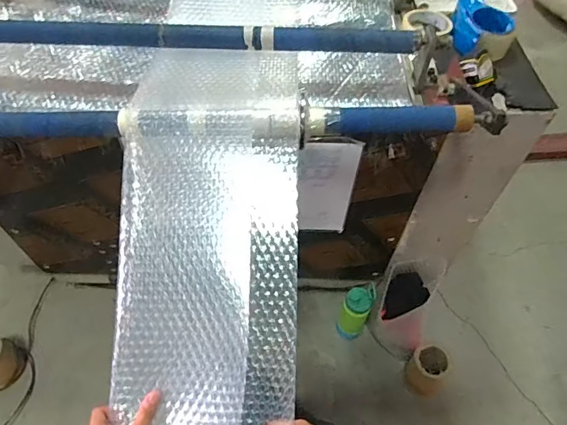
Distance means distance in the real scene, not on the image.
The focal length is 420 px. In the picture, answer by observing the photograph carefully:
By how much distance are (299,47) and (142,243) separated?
0.405 metres

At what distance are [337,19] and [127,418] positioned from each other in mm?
803

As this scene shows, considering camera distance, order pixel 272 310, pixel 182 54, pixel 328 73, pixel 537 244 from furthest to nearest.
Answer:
pixel 537 244 > pixel 328 73 > pixel 182 54 > pixel 272 310

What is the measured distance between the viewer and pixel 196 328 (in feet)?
1.734

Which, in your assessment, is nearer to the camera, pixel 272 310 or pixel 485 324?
pixel 272 310

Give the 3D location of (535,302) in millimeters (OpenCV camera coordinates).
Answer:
(801, 285, 1349)

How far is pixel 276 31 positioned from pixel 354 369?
0.954 meters

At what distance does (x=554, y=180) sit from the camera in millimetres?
1537

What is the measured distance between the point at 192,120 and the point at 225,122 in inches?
1.74

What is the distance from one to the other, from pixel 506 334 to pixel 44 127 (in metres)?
1.289

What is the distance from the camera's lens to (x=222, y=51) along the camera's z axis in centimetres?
69.0

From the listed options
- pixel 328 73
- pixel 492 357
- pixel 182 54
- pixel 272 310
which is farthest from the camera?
pixel 492 357

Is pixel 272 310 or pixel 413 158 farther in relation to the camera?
pixel 413 158

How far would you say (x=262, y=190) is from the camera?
548 millimetres

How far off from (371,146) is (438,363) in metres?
0.646

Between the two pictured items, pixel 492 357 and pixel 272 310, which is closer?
pixel 272 310

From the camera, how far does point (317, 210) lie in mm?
896

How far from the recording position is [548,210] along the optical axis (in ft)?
4.819

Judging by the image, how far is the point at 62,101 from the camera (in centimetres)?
71.7

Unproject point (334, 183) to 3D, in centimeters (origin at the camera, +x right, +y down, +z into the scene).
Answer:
(10.0, -5.8, 83.5)

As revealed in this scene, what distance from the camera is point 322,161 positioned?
2.575ft

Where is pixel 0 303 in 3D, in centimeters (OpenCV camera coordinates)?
(-89.1, 28.8, 133.2)

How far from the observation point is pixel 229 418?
1.584ft
